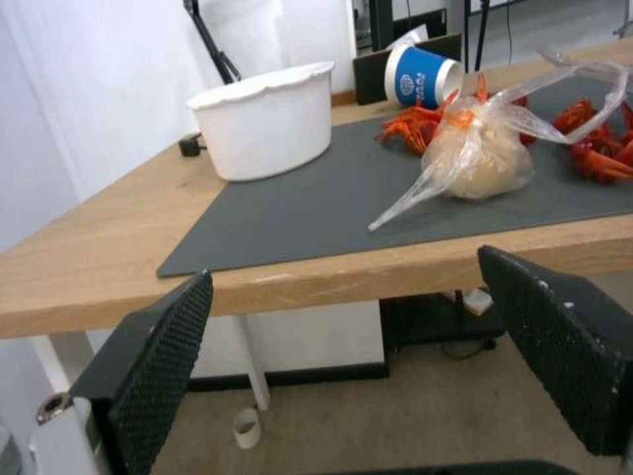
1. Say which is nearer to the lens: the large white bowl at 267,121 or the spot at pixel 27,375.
the large white bowl at 267,121
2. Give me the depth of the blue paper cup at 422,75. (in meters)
0.538 meters
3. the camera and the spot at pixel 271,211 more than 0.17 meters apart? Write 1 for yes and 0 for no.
1
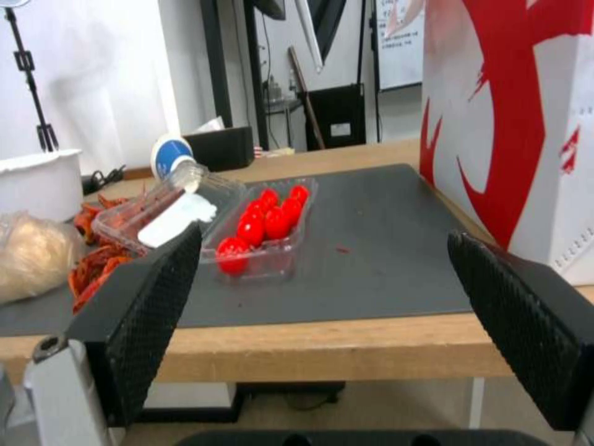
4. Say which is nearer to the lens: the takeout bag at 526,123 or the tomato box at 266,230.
the takeout bag
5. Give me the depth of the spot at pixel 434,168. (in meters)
0.409 meters
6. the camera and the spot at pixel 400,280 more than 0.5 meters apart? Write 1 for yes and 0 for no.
0
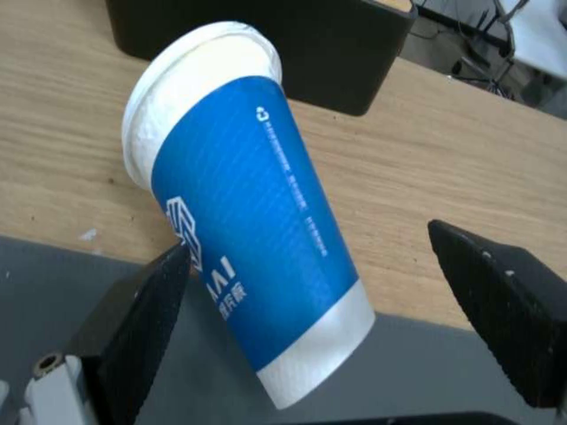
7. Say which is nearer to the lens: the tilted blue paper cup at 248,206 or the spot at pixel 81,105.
the tilted blue paper cup at 248,206
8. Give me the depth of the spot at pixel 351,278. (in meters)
0.132 meters
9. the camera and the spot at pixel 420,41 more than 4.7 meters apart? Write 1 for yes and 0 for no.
0
